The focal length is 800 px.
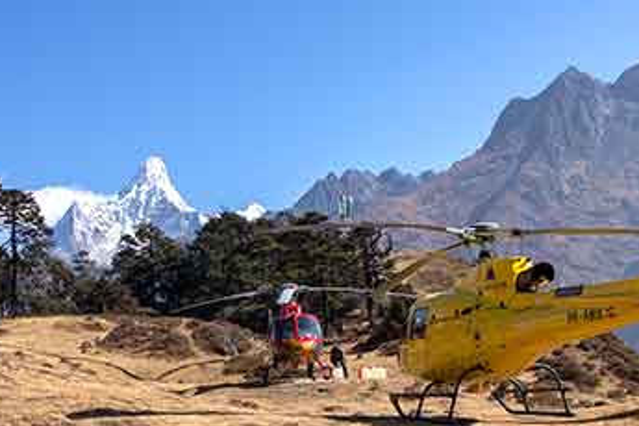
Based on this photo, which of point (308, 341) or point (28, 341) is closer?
point (308, 341)

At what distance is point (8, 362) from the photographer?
25.4 meters

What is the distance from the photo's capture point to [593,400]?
2767cm

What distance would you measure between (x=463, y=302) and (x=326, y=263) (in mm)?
52616

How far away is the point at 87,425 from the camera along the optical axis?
16.8 m

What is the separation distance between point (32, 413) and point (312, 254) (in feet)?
184

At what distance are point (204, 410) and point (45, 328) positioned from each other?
112 ft

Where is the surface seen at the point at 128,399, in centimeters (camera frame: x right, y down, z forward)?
(-497, 486, 2067)

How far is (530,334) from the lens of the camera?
18.7 metres

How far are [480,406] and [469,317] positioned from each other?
284 inches

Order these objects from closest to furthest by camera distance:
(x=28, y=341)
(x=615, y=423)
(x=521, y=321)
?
(x=521, y=321)
(x=615, y=423)
(x=28, y=341)

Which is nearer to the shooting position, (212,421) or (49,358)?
(212,421)

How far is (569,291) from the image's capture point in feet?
59.5

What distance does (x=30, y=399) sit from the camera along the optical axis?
18.6 metres

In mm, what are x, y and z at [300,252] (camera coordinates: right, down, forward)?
(-1739, 3787, 74987)

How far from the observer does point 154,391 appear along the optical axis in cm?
2666

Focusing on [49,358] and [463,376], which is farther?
[49,358]

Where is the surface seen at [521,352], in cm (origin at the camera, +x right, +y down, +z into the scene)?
(488, 339, 1920)

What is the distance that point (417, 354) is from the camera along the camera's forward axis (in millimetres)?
22190

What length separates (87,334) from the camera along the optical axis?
1997 inches

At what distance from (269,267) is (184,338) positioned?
102ft

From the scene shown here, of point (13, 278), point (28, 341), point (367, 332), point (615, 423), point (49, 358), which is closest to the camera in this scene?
point (615, 423)

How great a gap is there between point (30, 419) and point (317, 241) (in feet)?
192
